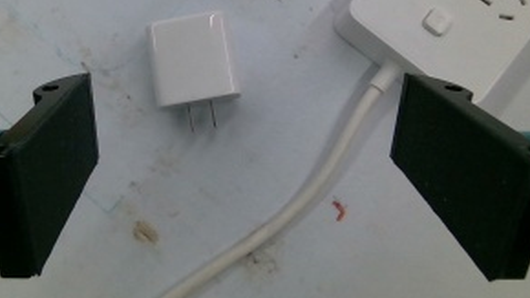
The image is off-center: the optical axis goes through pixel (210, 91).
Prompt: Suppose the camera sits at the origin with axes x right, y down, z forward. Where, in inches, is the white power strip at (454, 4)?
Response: (5.2, -1.9, 8.4)

